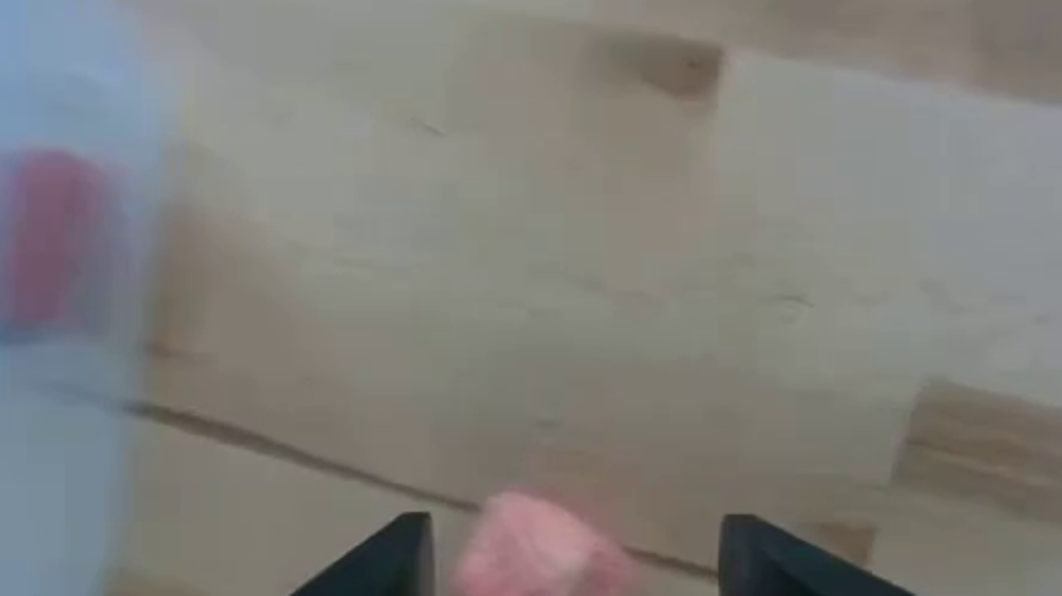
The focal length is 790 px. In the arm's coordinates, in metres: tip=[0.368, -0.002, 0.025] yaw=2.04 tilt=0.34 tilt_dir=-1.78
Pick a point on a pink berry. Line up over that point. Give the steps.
Pink berry: at (539, 582)
Spot straight below the gripper: (629, 497)
Error right in the image ≈ -0.013 m
Error up in the image ≈ -0.012 m
Image right, in the arm's axes = (cos(yaw), sin(yaw)) = (cos(2.04), sin(2.04)) = (-0.452, 0.892)
Image up, in the arm's axes = (-sin(yaw), cos(yaw)) = (-0.892, -0.452)
Move = error right × image right + error up × image up = -0.013 × (-0.452, 0.892) + (-0.012) × (-0.892, -0.452) = (0.017, -0.006) m
Target = tip + move = (0.368, -0.002) + (0.017, -0.006) = (0.385, -0.008) m
Distance to move = √(0.017² + (-0.006)²) = 0.018 m
Already lined up (within 0.02 m)? 0.018 < 0.02, so yes
